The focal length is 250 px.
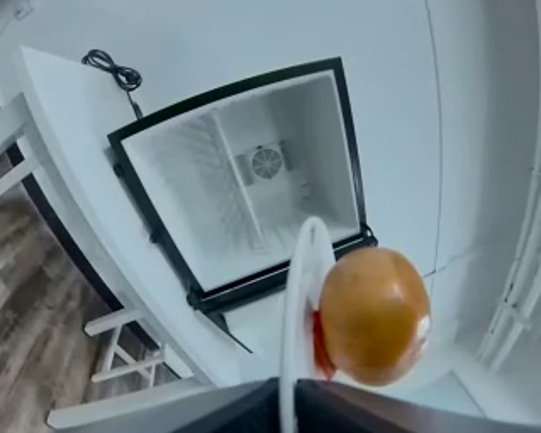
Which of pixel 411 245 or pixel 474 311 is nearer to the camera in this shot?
pixel 411 245

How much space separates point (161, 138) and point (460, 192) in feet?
5.27

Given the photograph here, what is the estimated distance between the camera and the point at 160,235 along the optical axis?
503 mm

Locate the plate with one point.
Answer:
(299,314)

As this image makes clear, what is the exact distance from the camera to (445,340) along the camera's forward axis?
6.745ft

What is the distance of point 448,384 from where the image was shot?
80.24 inches

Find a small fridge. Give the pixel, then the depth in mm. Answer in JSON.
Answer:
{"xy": [246, 185], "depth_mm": 709}

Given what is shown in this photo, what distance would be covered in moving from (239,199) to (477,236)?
5.929 feet

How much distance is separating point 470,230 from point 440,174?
607 millimetres

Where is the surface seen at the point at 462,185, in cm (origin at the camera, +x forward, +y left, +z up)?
(133.1, -115.6, 22.1)

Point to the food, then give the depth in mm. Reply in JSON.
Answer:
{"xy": [375, 314], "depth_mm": 115}

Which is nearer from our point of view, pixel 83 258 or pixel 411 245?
pixel 83 258

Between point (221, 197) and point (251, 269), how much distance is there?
23.1cm

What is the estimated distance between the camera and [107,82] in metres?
0.52

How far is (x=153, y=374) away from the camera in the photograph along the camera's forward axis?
3.763ft

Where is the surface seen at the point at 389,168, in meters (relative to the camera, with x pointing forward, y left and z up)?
(1.198, -0.583, 0.249)

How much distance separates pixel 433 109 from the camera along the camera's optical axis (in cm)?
110.3

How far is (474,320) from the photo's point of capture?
6.692 ft

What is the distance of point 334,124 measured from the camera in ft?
1.79

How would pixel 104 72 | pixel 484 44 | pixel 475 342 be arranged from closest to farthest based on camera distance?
pixel 104 72 → pixel 484 44 → pixel 475 342
